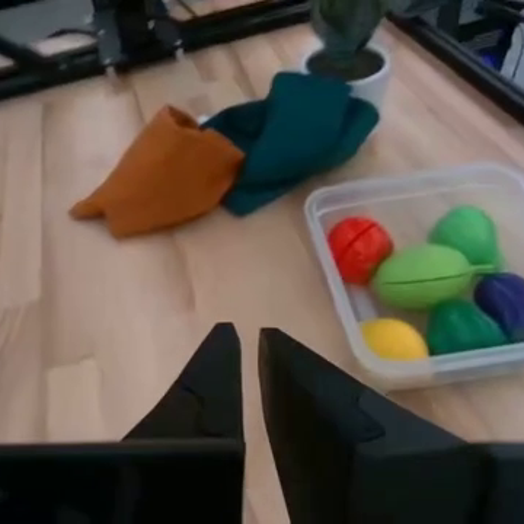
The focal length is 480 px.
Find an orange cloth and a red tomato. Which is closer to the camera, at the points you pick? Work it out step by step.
Orange cloth: pixel (163, 181), depth ~ 45.4 cm
Red tomato: pixel (360, 248), depth ~ 36.7 cm
Comparison: 36.7 < 45.4
Closer: red tomato
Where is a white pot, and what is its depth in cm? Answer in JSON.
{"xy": [352, 66], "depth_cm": 50.0}
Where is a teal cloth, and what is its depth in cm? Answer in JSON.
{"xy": [294, 133], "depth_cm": 45.7}
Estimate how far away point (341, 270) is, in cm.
37.4
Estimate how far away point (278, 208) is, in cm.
48.2
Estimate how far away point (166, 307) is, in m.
0.422
